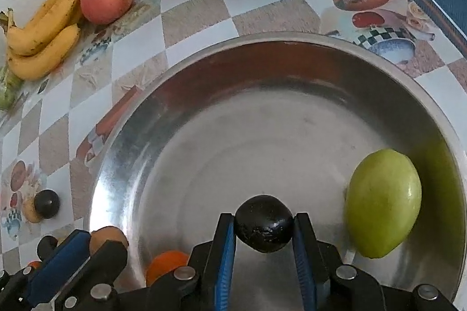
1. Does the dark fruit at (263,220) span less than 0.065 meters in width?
yes
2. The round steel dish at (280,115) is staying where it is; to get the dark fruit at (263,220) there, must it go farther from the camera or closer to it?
farther
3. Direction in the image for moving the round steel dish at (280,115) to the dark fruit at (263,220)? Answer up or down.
down
